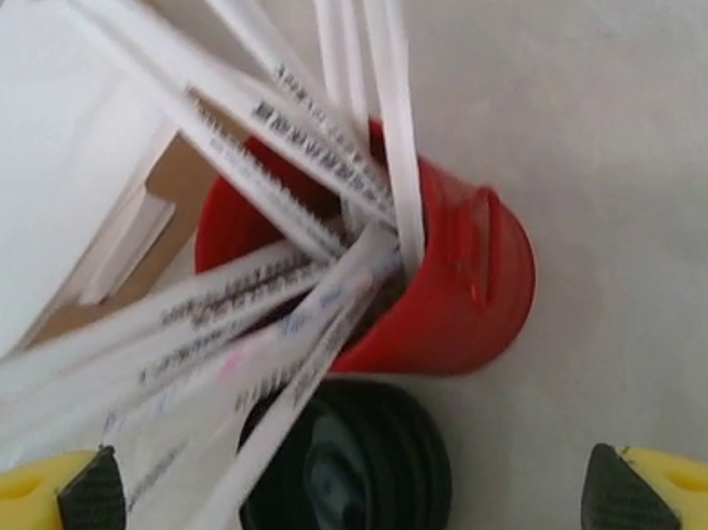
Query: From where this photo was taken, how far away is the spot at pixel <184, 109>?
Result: 23.9 centimetres
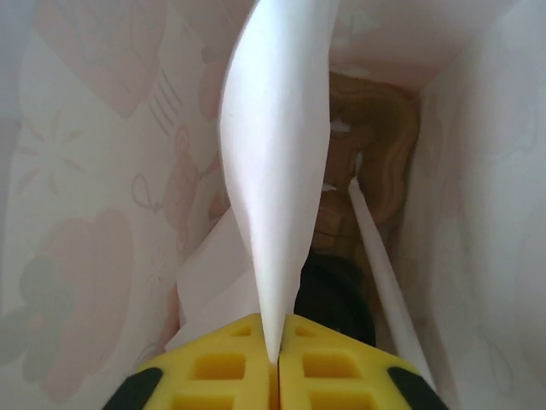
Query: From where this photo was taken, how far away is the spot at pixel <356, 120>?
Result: 25.4 centimetres
